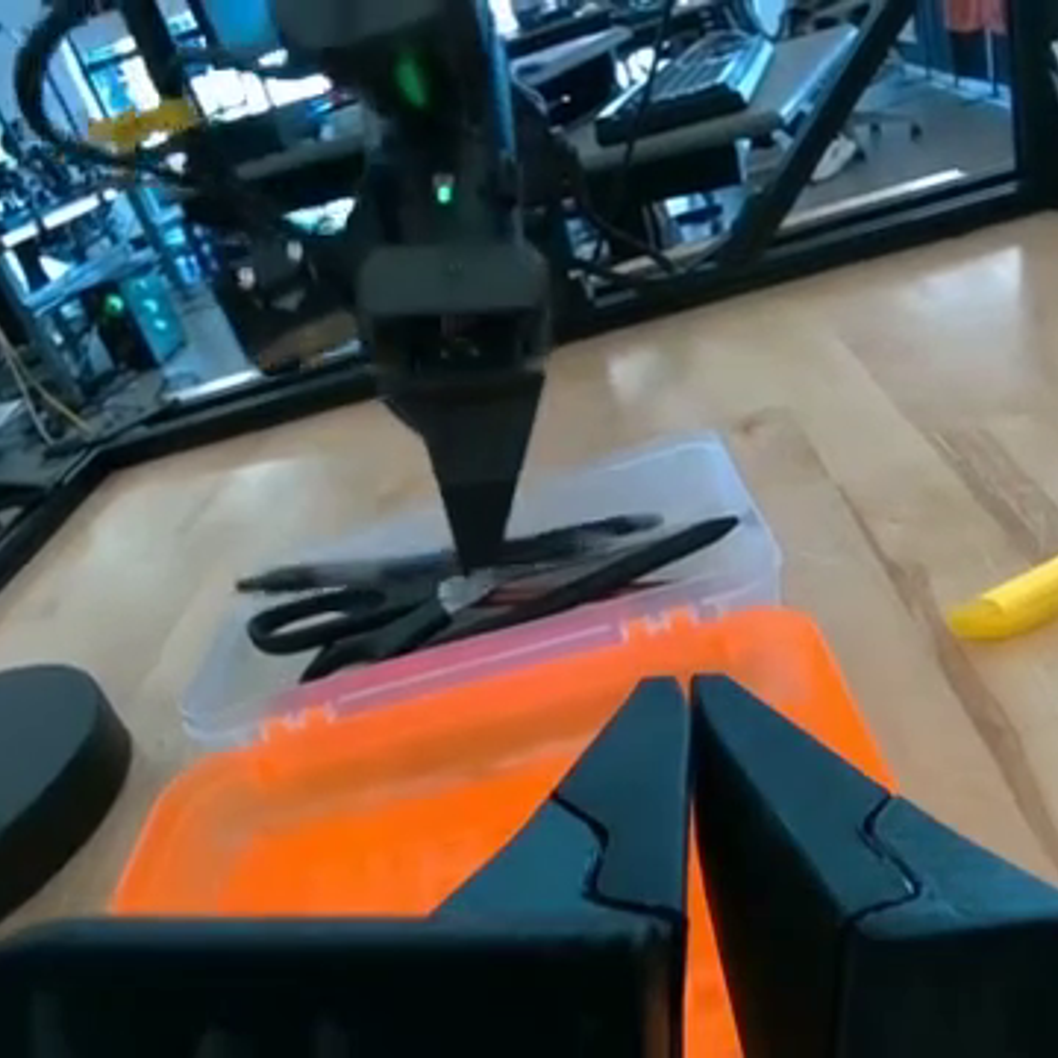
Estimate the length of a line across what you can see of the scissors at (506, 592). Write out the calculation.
Actual size ≈ 16.9 cm
Edge pixels: (249, 631), (653, 571)
Size in the image = √((653 − 249)² + (631 − 571)²) = 408 px
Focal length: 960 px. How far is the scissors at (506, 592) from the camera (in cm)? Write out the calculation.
Distance = focal length × actual size ÷ size in the image = 960 × 16.9 ÷ 408 = 39.8 cm
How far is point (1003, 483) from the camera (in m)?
0.392
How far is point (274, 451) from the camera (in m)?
0.689
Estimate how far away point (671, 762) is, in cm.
8.2
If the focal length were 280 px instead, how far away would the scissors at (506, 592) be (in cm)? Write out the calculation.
Distance = focal length × actual size ÷ size in the image = 280 × 16.9 ÷ 408 = 11.6 cm
